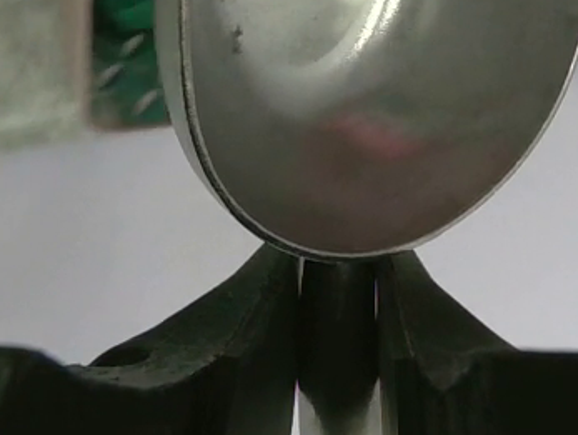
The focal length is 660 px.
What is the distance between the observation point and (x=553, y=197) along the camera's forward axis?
44.0cm

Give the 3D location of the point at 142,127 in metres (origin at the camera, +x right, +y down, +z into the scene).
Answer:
(-0.069, -0.043, 0.319)

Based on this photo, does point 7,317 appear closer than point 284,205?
No

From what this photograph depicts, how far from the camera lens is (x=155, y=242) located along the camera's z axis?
14.04 inches

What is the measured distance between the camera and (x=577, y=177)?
1.480 feet

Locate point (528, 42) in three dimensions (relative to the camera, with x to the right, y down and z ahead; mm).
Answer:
(46, -34, 119)

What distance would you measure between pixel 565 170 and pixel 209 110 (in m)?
0.401

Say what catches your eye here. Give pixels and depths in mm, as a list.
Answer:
- polished steel scoop [383,12]: 127 mm

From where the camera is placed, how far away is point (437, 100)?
12.6cm

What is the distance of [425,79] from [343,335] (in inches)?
2.07

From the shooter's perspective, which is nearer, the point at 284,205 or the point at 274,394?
the point at 274,394

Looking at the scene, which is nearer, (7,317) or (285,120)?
(285,120)

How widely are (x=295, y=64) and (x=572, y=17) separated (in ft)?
0.172

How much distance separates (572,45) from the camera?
0.374 feet

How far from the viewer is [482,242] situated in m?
0.414

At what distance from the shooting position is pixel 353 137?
124 millimetres

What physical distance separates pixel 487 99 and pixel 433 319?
53 millimetres

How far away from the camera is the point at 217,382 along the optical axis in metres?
0.066
